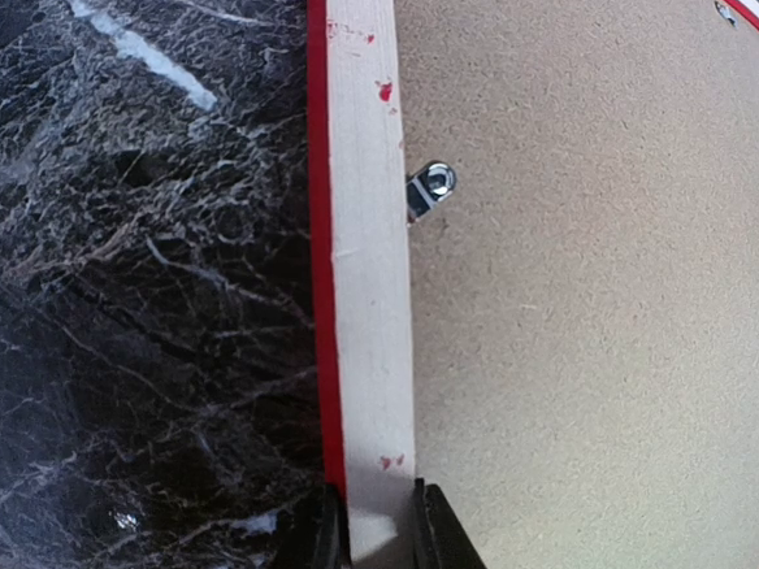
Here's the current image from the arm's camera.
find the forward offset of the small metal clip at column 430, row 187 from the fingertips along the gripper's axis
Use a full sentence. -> The gripper's remaining advance to be level with the small metal clip at column 430, row 187 is 4.1 centimetres.
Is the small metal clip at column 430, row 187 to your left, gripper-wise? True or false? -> False.
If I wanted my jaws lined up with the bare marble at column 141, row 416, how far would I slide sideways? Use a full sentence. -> The sideways correction needed to align the end effector with the bare marble at column 141, row 416 is 5.3 centimetres to the left.
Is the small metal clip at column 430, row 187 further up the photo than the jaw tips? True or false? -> True.
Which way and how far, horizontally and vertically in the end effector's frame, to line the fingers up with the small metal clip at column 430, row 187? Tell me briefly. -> Shift 1.3 centimetres to the right and 6.2 centimetres up.
